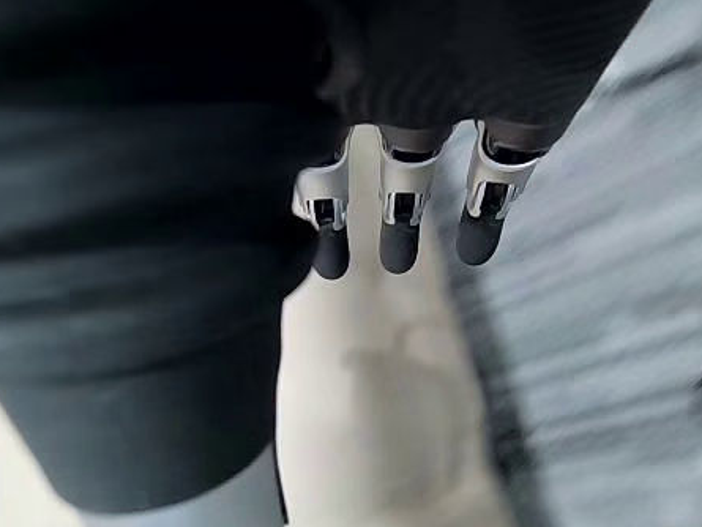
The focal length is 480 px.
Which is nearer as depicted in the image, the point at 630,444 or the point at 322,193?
the point at 322,193

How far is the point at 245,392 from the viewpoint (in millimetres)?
67

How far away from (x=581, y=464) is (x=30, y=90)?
0.618m

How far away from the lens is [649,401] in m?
0.504

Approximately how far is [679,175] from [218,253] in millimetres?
607

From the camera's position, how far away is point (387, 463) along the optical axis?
0.371 metres

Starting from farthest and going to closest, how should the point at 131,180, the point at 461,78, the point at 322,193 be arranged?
the point at 322,193, the point at 461,78, the point at 131,180

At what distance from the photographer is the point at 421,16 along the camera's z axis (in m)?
0.065

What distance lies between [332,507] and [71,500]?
0.286 meters

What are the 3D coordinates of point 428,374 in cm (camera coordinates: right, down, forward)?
(8.1, 11.7, 49.1)

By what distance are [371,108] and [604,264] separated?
1.819 feet

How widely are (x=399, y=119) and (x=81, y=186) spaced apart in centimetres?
5.5

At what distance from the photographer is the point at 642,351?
0.516m

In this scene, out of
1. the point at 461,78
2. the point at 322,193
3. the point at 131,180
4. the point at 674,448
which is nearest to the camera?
the point at 131,180

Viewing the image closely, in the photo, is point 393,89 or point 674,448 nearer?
point 393,89

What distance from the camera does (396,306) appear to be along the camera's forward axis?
0.493 meters

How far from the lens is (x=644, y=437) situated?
0.500 m

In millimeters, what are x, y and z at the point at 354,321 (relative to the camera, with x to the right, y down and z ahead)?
(3, 52, 420)

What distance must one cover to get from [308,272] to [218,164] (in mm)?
22

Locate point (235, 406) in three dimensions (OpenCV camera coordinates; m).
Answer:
(-0.016, 0.020, 0.067)

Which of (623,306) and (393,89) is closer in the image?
(393,89)

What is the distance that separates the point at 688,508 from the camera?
0.468 meters

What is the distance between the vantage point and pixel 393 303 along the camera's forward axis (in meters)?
0.493
